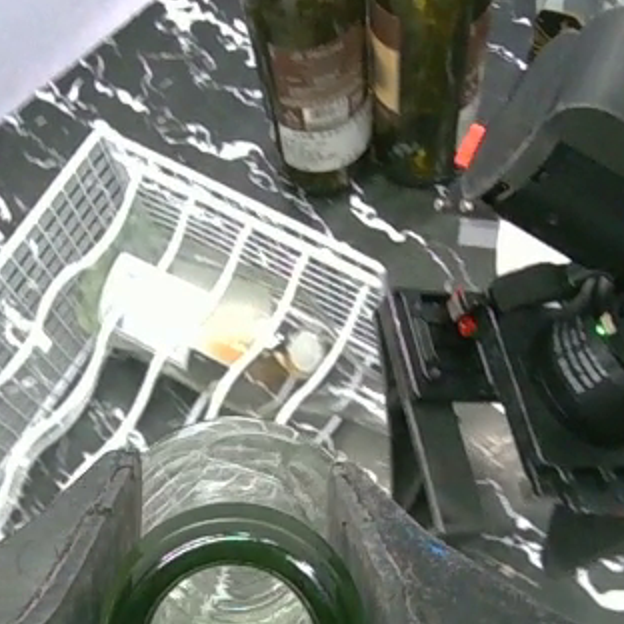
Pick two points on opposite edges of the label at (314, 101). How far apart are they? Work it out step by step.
Real size ~ 6.2 cm
Opposite edges: (274, 106), (367, 96)
Size in the image = sqrt((367 - 274)**2 + (106 - 96)**2) = 94 px
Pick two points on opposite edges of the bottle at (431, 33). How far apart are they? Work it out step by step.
Real size ~ 6.9 cm
Opposite edges: (371, 33), (487, 33)
Size in the image = 487 - 371 = 116 px
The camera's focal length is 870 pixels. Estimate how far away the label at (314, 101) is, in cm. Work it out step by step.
Depth = focal length * real size / size in the image = 870 * 6.2 / 94 = 57.4 cm
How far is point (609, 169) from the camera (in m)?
0.236
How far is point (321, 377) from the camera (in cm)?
57.4
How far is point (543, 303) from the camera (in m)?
0.342
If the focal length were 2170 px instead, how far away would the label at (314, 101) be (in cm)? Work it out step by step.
Depth = focal length * real size / size in the image = 2170 * 6.2 / 94 = 143.1 cm
